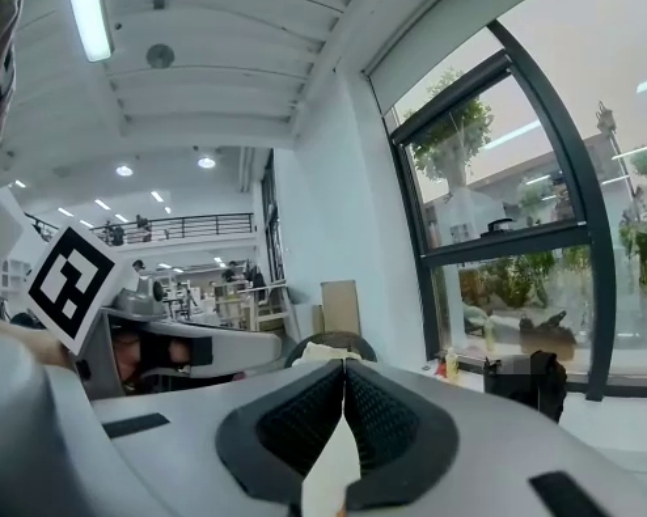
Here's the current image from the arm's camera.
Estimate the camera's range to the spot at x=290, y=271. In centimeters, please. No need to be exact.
303
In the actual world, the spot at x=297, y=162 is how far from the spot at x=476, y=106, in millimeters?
1906
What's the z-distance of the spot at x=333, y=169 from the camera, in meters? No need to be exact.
1.44
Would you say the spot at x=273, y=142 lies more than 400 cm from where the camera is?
no
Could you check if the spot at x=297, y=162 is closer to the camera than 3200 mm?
yes
